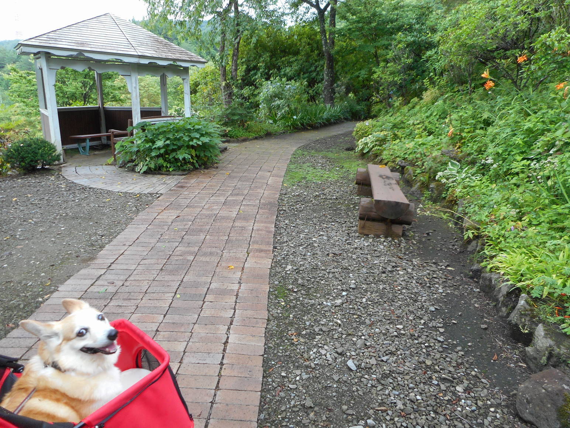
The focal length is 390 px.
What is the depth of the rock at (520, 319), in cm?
301.4
